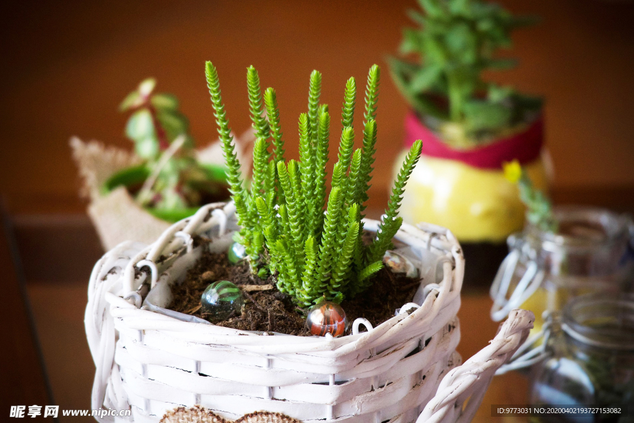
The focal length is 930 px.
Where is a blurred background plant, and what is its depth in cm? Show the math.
Position in the image: (165, 153)
Endpoints: (138, 84), (189, 207)
Size in pixels = √((189 − 138)² + (207 − 84)²) = 133 px
True size ≈ 7.8 cm
Distance from the camera = focal length × true size / size in pixels = 930 × 7.8 / 133 = 54.5 cm
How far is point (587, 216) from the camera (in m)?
0.531
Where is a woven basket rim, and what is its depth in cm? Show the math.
Position in the image: (305, 341)
Endpoints: (112, 311), (459, 283)
Size in pixels = √((459 − 112)² + (311 − 283)²) = 348 px
True size ≈ 12.2 cm
Distance from the camera = focal length × true size / size in pixels = 930 × 12.2 / 348 = 32.6 cm
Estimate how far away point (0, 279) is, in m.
0.509
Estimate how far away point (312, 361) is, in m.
0.320
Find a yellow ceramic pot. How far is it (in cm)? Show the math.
Position in the image: (467, 197)
Endpoints: (405, 192), (545, 189)
Size in pixels = √((545 − 405)² + (192 − 189)²) = 140 px
True size ≈ 8.2 cm
Distance from the camera = focal length × true size / size in pixels = 930 × 8.2 / 140 = 54.5 cm
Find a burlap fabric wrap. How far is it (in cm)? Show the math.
Position in the image: (121, 202)
Endpoints: (90, 201), (251, 152)
Size in pixels = √((251 − 90)² + (201 − 152)²) = 168 px
True size ≈ 9.6 cm
Distance from the camera = focal length × true size / size in pixels = 930 × 9.6 / 168 = 53.1 cm
